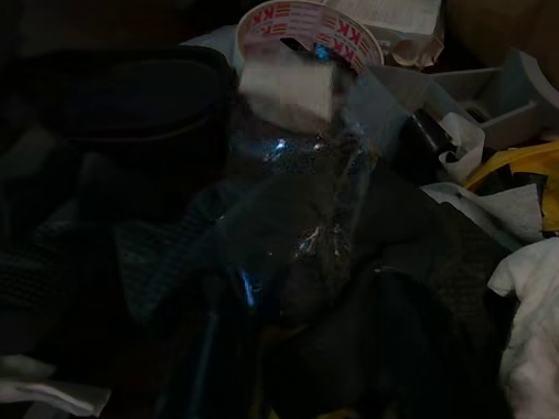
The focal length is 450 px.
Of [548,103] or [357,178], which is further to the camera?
[548,103]

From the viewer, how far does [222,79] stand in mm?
220

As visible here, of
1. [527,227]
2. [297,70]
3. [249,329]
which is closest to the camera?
[249,329]

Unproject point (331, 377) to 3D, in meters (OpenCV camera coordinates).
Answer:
(0.012, 0.040, 0.106)

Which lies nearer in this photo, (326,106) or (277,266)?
(277,266)

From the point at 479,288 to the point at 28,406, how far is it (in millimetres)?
157

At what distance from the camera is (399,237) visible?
125mm

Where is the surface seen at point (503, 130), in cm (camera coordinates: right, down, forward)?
(10.9, -3.8, 21.8)

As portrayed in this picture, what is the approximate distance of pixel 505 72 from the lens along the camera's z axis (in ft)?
0.79

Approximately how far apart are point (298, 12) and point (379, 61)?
5.8 cm

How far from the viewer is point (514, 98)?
0.23 metres

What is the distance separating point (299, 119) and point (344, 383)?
0.14 metres

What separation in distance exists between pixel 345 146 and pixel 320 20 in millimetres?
146

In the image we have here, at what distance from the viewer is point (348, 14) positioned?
0.894 ft

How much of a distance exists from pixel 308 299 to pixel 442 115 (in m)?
0.14

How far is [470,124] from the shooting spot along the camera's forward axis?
195 millimetres

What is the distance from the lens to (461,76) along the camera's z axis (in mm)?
240

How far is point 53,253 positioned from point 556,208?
19.2cm

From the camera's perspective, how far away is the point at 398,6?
0.912 feet

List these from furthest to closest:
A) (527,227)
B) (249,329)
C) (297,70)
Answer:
1. (297,70)
2. (527,227)
3. (249,329)

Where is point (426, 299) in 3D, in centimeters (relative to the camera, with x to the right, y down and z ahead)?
(3.3, 2.0, 9.9)

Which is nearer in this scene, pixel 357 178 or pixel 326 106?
pixel 357 178

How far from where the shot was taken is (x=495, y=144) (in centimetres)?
22.3
